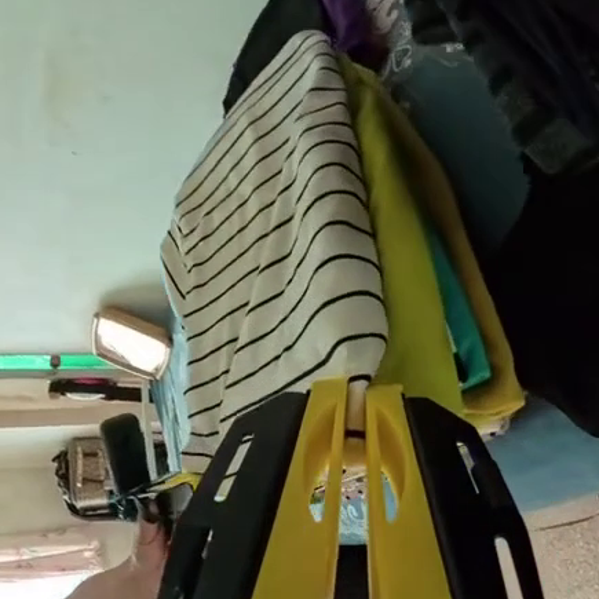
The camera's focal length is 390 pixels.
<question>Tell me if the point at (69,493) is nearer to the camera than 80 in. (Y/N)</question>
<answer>N.</answer>
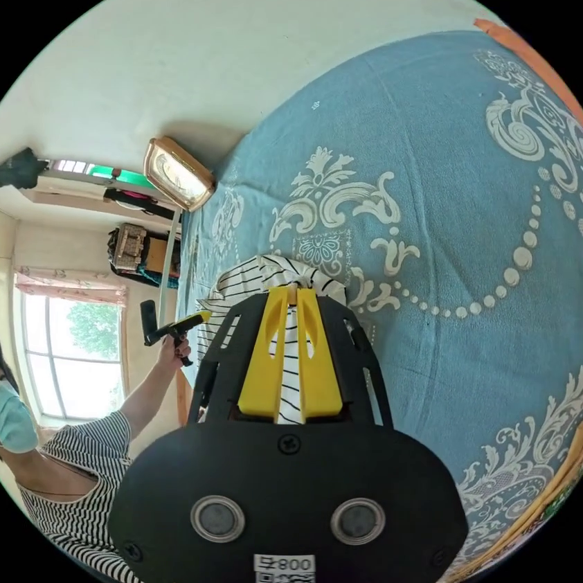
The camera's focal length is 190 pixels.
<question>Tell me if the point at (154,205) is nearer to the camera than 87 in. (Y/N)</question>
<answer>Y.</answer>
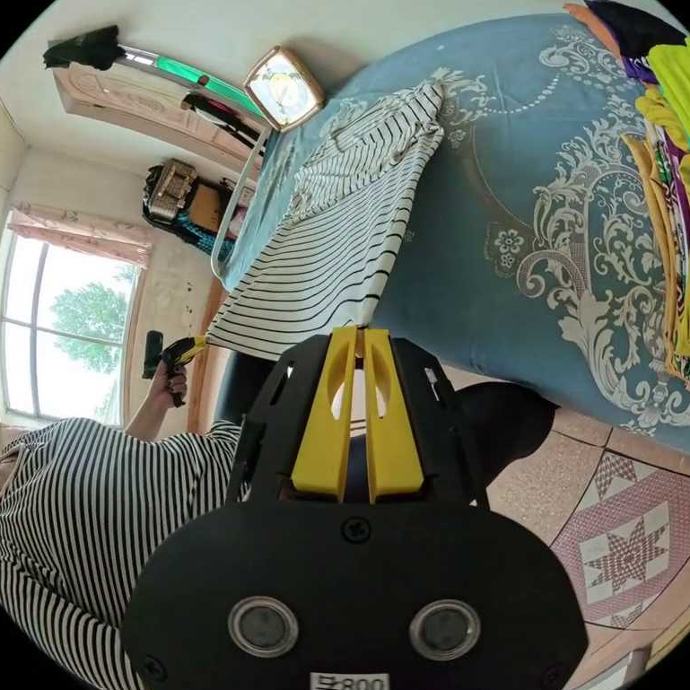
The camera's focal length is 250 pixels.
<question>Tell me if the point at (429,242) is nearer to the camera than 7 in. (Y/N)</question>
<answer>N.</answer>
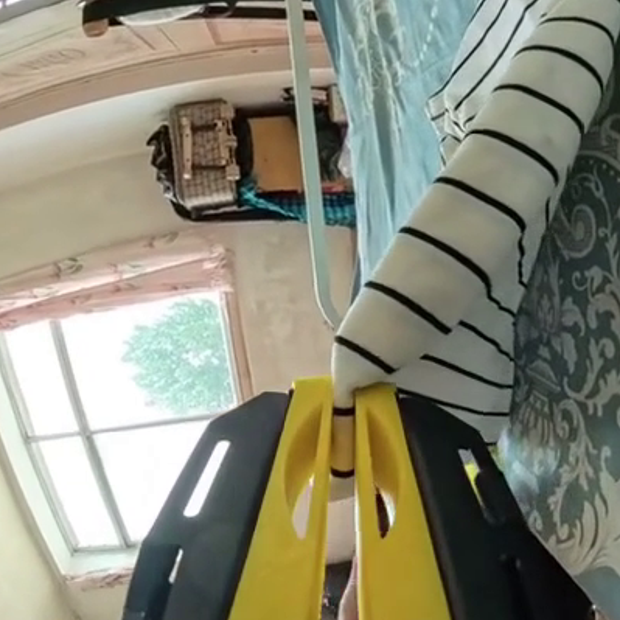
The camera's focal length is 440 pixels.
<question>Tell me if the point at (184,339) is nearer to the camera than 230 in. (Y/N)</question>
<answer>Y.</answer>
